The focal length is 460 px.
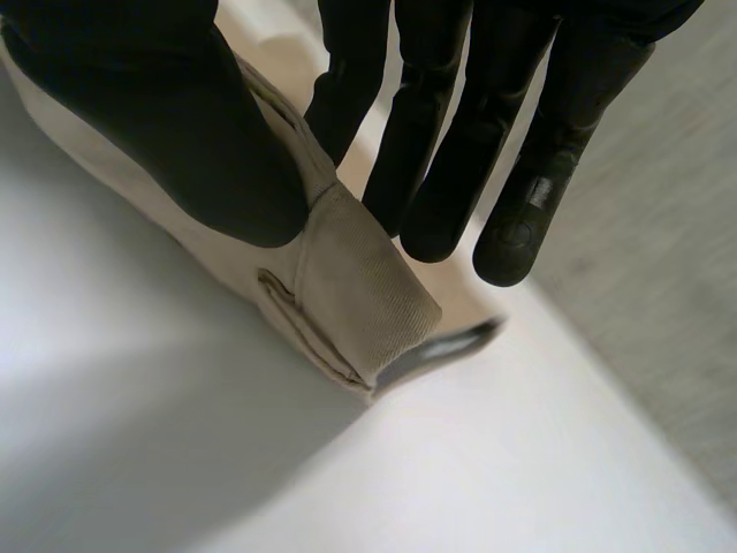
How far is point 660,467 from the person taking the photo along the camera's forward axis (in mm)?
571

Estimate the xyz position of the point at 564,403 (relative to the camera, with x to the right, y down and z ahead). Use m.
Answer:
(0.241, 0.158, 0.543)

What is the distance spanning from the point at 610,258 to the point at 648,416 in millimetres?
221

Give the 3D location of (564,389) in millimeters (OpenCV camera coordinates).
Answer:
(249, 146, 561)

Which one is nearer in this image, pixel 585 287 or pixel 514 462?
pixel 514 462

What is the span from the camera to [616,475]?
1.691 feet

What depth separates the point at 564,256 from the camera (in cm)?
65.1

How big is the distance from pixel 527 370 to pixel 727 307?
26.2 cm

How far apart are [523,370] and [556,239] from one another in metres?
0.221

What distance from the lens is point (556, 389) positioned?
550 mm

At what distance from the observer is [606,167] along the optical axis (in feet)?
2.000

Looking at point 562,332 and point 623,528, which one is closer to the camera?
point 623,528

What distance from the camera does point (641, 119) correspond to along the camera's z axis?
1.908ft

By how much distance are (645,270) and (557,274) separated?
11.0cm

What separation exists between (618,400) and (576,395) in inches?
3.95

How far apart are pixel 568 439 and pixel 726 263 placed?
0.969ft

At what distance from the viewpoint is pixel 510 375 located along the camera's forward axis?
517 mm

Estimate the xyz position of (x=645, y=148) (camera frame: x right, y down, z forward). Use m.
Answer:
(0.364, -0.162, 0.583)

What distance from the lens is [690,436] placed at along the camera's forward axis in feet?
1.930

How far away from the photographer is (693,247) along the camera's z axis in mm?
566
